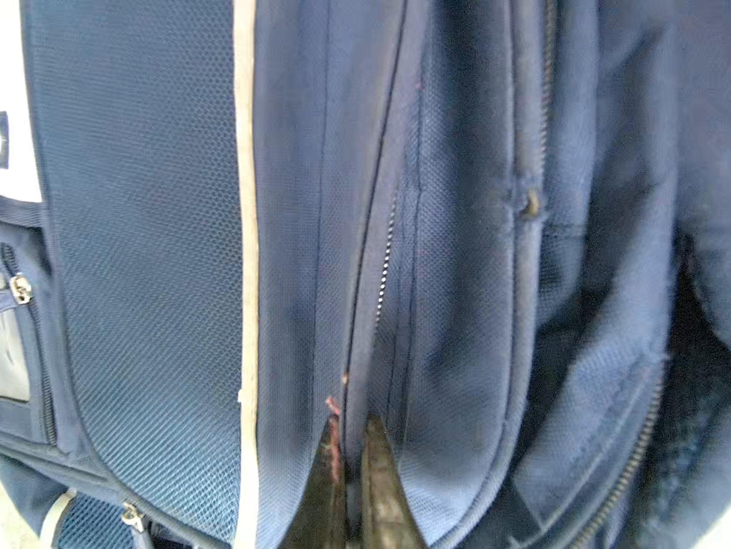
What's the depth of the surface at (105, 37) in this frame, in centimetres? 9.5cm
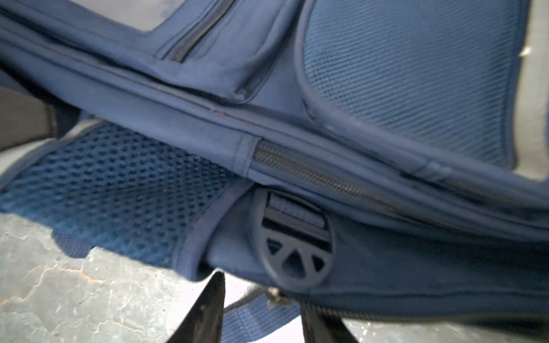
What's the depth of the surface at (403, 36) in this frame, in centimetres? 7.9cm
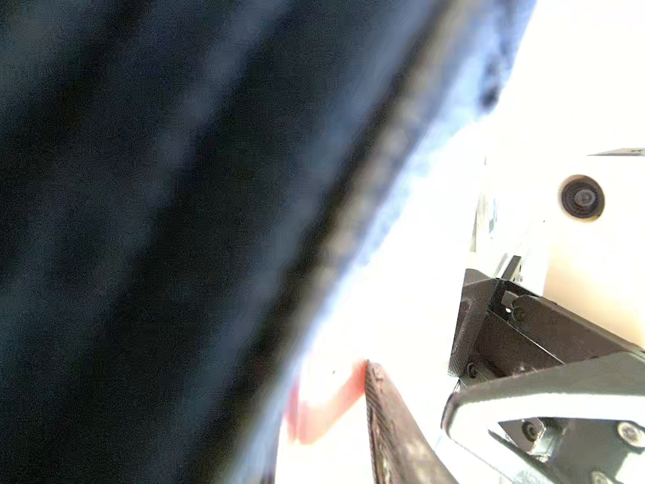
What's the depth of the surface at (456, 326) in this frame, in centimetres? 16.0cm
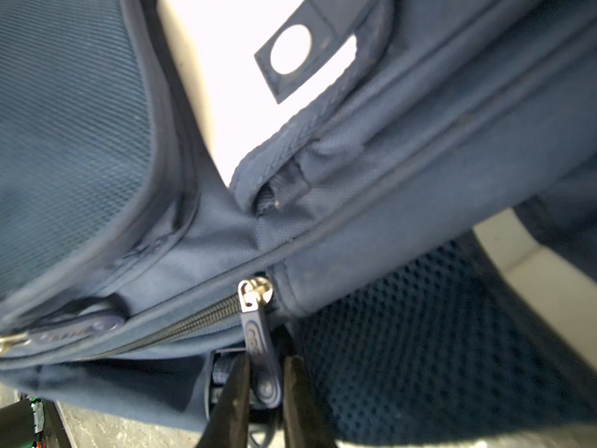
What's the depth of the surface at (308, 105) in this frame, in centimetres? 6.6cm
